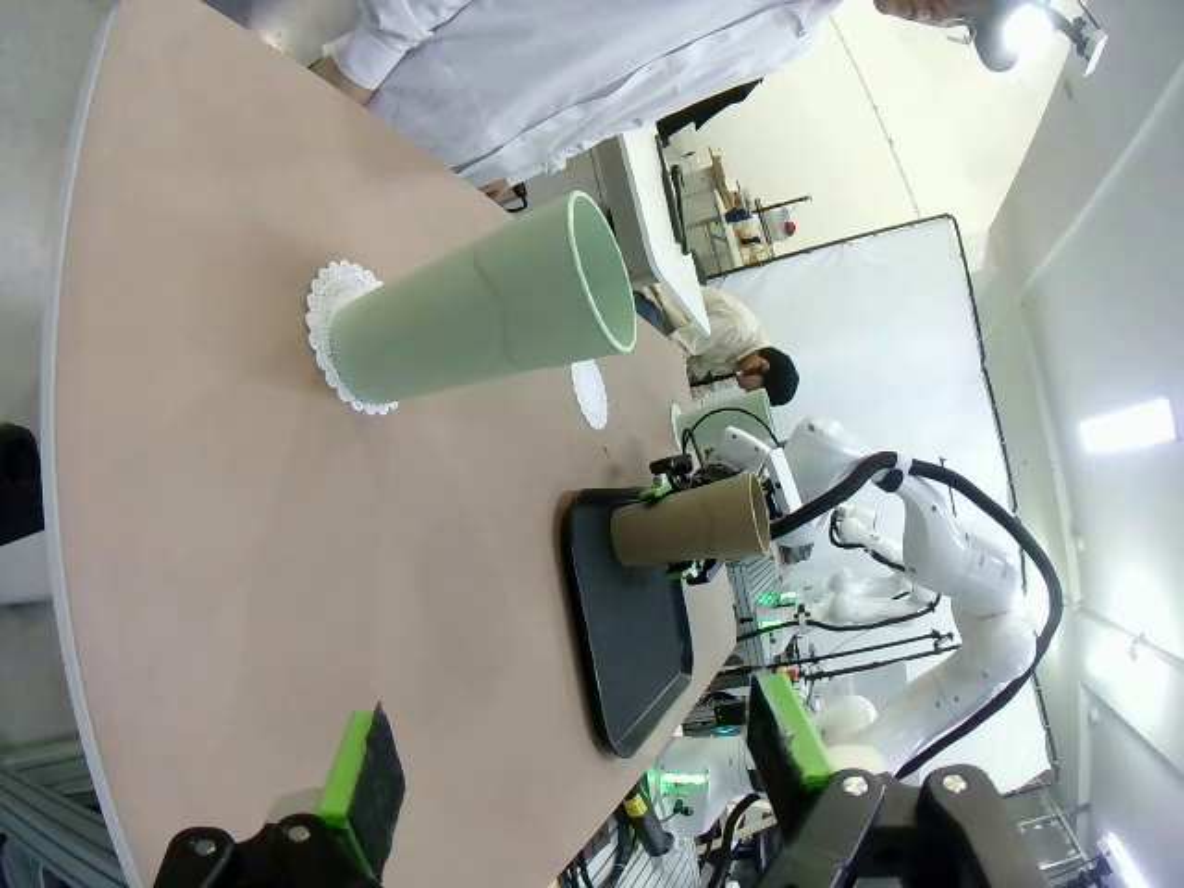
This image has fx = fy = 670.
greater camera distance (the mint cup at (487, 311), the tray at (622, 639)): tray
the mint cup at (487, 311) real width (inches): 2.8
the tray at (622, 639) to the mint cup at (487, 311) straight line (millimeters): 446
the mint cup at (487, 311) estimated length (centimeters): 17.3
